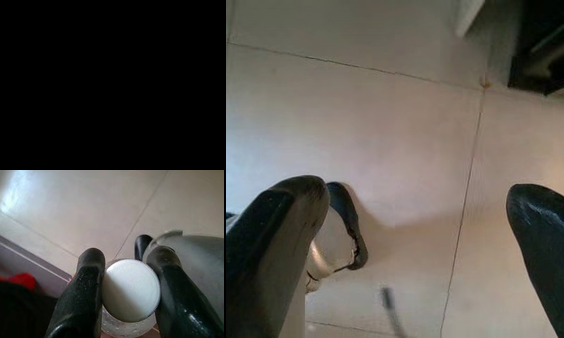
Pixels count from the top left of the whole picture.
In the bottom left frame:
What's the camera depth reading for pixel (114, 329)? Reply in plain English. In camera coordinates, pixel (114, 329) has a depth of 10.2 cm.
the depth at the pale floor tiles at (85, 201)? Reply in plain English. The scene depth at the pale floor tiles at (85, 201) is 60.9 cm.
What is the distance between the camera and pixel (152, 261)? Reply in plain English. From the lens, pixel (152, 261) is about 9.1 cm away.
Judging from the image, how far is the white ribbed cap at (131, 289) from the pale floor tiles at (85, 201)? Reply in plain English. The estimated distance from the pale floor tiles at (85, 201) to the white ribbed cap at (131, 289) is 58.6 cm.
